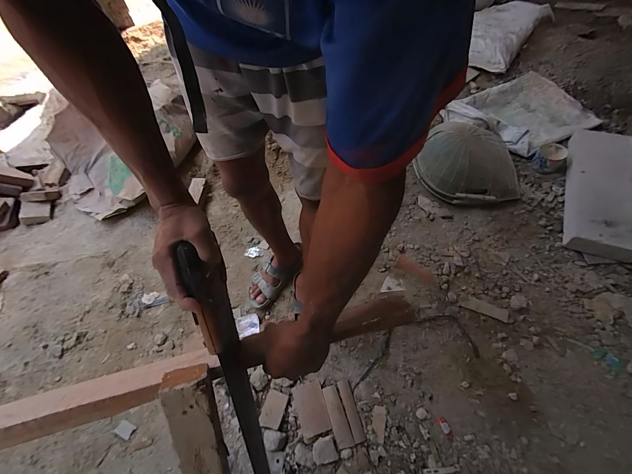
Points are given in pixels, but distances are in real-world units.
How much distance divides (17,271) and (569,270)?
6.506 ft

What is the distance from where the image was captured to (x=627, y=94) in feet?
4.36

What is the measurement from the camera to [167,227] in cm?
36.1

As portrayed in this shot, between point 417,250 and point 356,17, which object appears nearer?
point 356,17

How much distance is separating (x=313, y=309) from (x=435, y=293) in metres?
0.74

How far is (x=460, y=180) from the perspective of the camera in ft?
3.63

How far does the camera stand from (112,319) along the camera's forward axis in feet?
3.20

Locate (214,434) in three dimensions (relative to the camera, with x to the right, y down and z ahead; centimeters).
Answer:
(-14.4, 28.2, 42.2)

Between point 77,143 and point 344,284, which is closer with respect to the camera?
point 344,284

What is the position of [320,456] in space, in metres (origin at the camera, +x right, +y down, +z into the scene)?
(0.014, 0.563, 0.744)

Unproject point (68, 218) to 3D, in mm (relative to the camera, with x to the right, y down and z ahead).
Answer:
(-1034, -79, 1268)

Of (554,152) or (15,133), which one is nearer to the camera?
(554,152)

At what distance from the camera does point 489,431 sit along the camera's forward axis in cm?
74.7

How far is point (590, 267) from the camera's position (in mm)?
982

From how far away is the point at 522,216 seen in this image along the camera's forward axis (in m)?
1.11

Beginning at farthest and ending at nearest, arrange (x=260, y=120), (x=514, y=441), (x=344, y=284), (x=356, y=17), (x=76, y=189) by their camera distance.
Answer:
(x=76, y=189) > (x=514, y=441) > (x=260, y=120) > (x=344, y=284) > (x=356, y=17)

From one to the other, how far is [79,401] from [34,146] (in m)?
1.84

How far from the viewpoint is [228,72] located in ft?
1.60

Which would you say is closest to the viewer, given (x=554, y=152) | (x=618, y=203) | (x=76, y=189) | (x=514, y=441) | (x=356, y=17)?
(x=356, y=17)

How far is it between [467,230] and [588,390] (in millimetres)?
581

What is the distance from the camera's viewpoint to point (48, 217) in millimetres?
1270

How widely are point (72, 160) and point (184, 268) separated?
1395 millimetres

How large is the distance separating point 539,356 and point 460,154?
72.9cm
